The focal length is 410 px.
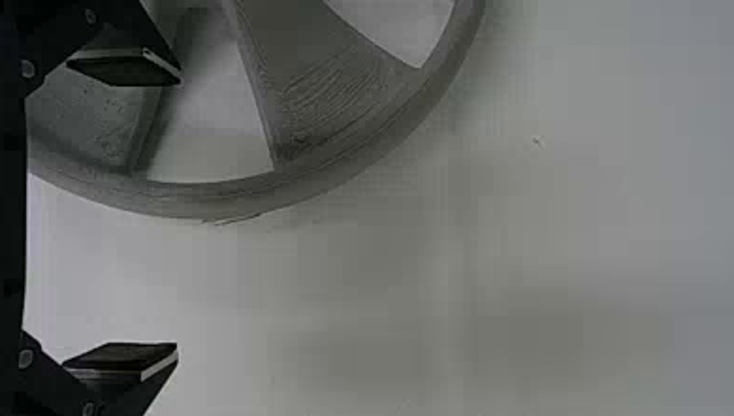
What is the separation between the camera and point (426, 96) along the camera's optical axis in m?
0.196

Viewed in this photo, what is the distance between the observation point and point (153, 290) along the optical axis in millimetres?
225

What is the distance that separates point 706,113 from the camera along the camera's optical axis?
238 millimetres

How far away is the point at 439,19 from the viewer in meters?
0.242

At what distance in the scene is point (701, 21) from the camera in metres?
0.244

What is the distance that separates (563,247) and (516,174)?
4.9cm

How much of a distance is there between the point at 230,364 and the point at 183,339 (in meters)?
0.030

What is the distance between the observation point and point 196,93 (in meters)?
0.238

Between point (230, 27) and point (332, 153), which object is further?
point (230, 27)

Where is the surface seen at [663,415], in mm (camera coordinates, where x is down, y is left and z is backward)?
(115, -165, -221)

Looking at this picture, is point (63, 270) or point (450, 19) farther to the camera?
point (63, 270)

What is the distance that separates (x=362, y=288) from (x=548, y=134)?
14.0 cm

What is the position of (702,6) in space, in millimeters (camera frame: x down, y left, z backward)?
(-122, -203, -245)

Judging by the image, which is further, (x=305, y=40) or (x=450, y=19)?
(x=305, y=40)

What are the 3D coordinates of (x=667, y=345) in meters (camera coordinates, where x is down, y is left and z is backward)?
(0.077, -0.169, -0.225)

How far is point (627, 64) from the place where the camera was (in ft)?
0.792

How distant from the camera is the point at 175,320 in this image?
0.224m

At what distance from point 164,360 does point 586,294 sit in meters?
0.213

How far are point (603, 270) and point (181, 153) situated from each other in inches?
9.84

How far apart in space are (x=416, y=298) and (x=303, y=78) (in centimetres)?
13.7

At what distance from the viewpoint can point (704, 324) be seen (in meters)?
0.226
